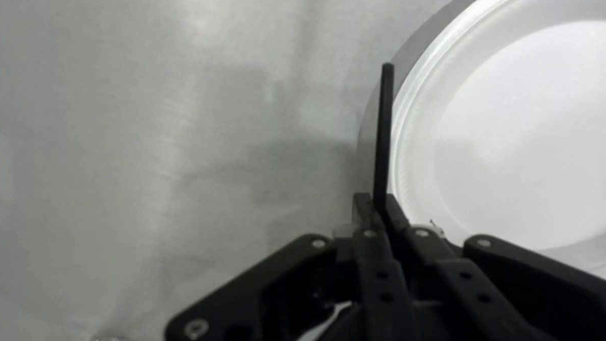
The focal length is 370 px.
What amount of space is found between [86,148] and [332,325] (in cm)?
24.1

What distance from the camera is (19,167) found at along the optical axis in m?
0.272

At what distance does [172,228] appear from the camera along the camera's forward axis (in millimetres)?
286

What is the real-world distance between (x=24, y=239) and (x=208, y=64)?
212 mm

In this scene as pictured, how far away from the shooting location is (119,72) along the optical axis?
240 millimetres

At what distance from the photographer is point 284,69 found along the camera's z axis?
234 millimetres

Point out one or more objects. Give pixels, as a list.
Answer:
- handle [383, 133]

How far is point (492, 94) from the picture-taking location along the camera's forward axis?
23.0 cm

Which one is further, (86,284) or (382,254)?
(86,284)

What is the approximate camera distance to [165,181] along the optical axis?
27.0 cm

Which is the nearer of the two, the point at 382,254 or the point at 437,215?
the point at 382,254

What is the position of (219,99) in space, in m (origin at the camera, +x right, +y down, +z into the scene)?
(-0.055, -0.046, 0.244)

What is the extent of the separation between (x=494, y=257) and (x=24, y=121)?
0.967 feet

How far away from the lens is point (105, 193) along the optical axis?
27.7 cm

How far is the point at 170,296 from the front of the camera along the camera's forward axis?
0.314 metres

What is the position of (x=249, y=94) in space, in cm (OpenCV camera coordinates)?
(-3.5, -5.0, 24.1)

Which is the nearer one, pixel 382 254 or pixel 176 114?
pixel 382 254

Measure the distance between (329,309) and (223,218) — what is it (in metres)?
0.170
